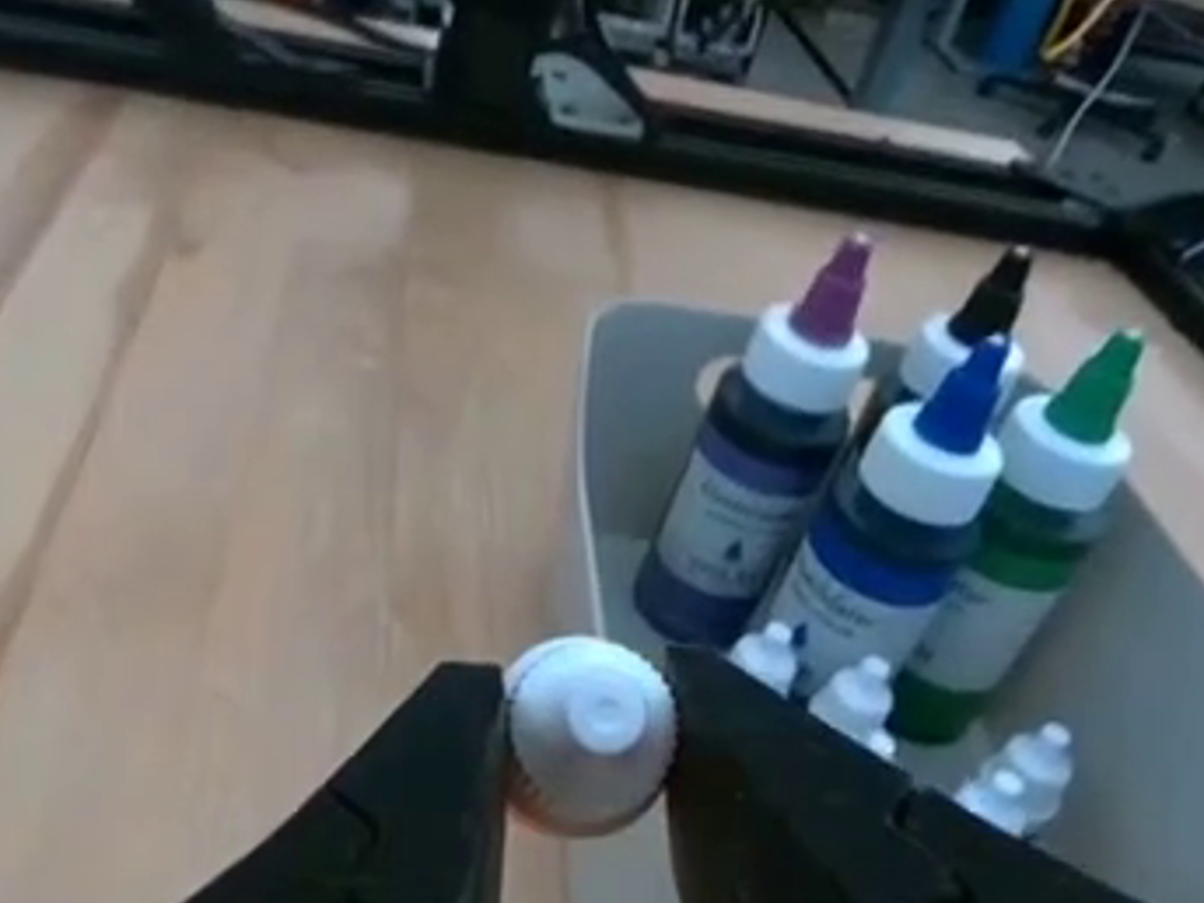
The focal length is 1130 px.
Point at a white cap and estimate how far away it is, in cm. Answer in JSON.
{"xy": [582, 726], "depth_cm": 8.5}
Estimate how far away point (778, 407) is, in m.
0.27
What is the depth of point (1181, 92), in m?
3.51
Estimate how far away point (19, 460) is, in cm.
33.1
